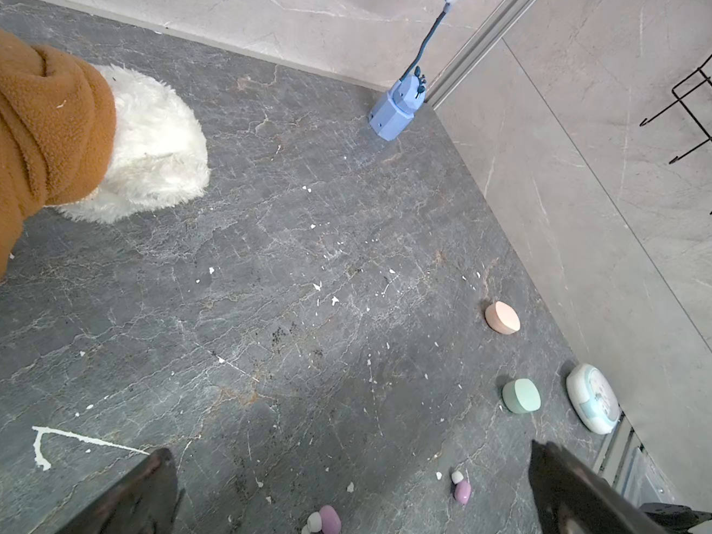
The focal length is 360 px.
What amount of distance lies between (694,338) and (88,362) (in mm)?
850

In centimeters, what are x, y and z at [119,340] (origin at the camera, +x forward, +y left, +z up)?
(26.8, 17.3, -5.0)

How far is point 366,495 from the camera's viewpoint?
12.90 inches

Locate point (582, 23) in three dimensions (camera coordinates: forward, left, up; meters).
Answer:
(0.661, -0.418, 0.420)

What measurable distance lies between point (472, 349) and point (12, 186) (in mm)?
497

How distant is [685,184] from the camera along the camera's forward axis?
59.7cm

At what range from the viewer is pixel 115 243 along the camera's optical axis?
0.974 feet

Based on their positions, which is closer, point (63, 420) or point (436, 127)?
point (63, 420)

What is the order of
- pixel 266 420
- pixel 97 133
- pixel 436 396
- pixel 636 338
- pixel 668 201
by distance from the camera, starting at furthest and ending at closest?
pixel 636 338
pixel 668 201
pixel 436 396
pixel 266 420
pixel 97 133

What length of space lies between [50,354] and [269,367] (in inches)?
6.03

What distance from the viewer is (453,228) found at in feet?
2.097

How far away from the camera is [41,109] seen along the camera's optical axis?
205 millimetres

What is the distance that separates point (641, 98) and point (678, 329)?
38.1cm

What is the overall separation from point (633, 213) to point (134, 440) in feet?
2.600

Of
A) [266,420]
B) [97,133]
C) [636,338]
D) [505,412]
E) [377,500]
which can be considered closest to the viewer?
[97,133]

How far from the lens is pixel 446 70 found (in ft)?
2.699

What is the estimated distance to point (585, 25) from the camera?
65.8cm

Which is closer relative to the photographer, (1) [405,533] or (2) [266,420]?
(2) [266,420]

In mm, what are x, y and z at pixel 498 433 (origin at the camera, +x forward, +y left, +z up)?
(471, -185, -201)

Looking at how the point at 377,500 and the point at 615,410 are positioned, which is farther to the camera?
the point at 615,410

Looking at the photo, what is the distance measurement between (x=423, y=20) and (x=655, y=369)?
2.412ft

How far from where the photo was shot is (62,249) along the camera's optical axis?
0.894 ft

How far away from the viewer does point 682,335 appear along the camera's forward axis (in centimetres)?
63.1
